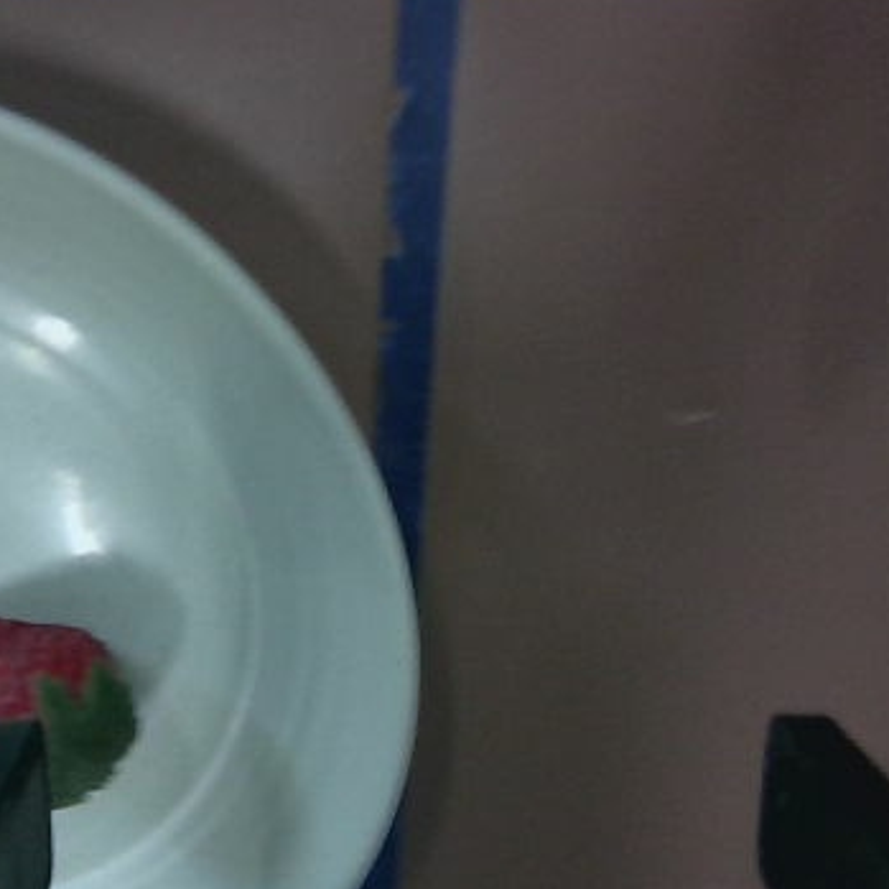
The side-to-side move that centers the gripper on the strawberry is 6.2 centimeters left.
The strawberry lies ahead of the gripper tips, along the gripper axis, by 3.9 centimeters.
